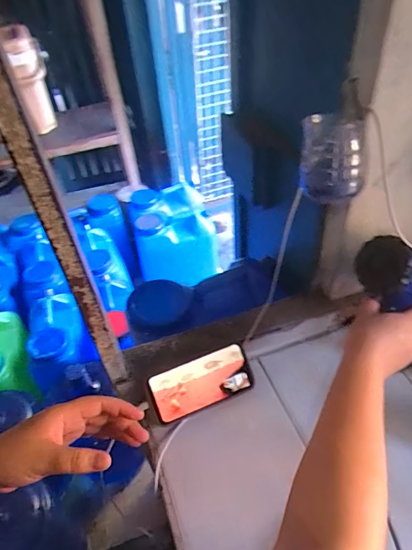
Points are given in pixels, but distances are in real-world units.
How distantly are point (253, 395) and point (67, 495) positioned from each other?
0.950m

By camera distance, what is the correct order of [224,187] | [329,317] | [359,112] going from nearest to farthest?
[359,112], [329,317], [224,187]

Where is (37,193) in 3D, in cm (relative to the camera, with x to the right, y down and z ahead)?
(-15.4, -7.4, 37.2)

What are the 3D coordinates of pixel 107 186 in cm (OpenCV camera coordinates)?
(-49.2, -44.2, 204.4)

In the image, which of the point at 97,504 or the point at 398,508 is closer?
the point at 398,508

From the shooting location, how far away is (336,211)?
0.593m

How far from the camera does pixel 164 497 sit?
0.535 m

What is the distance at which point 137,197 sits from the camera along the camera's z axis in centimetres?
162.9

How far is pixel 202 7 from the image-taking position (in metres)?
1.441

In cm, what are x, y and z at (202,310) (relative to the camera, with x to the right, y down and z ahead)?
(-0.5, 6.1, 70.5)

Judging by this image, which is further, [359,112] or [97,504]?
[97,504]

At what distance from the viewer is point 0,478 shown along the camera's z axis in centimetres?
34.4

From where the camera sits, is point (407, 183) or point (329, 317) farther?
point (329, 317)

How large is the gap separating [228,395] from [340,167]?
359 mm

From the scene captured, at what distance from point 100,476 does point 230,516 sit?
2.907ft

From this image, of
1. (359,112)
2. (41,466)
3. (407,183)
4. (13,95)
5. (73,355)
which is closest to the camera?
(13,95)

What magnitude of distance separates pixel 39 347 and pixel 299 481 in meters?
1.005

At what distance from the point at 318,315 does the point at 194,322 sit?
8.09 inches

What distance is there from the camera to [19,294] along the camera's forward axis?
132.9 centimetres

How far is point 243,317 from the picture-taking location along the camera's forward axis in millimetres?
665

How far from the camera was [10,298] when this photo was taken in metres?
1.342

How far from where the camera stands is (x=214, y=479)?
0.551 metres

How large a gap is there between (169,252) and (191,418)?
3.509 feet
